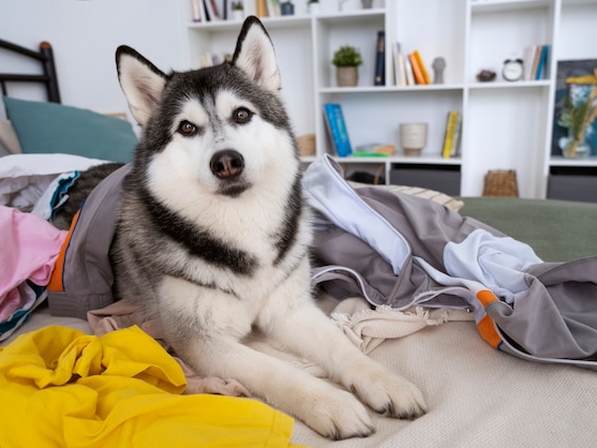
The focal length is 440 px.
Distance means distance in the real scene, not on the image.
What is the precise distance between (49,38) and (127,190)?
2.19 m

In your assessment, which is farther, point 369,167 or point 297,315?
point 369,167

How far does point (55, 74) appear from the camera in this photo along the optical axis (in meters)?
2.84

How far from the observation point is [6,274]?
1.23 metres

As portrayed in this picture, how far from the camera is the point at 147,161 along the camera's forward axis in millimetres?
1197

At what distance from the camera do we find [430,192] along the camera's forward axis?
202cm

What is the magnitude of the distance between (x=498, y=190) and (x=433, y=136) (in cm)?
69

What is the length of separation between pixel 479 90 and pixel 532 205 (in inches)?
75.1

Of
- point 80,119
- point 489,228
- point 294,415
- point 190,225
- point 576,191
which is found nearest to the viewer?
point 294,415

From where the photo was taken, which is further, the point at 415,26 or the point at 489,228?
the point at 415,26

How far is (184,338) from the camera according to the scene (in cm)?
111

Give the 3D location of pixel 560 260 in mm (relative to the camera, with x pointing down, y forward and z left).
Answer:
(121, 1463, -854)

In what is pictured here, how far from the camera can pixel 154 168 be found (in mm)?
1164

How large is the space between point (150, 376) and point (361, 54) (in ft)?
11.2

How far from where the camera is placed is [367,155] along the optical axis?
3632mm

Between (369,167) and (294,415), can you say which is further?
(369,167)

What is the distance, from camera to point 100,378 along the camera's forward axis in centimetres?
84

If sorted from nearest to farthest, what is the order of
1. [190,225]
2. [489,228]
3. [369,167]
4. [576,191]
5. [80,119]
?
[190,225], [489,228], [80,119], [576,191], [369,167]

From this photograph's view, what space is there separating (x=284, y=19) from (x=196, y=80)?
256 centimetres

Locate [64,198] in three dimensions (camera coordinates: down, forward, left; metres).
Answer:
(-0.09, 1.64, 0.87)

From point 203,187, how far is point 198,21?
3.06 meters

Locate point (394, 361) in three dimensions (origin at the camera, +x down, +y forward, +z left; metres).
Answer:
(0.33, 1.06, -0.23)

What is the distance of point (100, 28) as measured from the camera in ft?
10.3
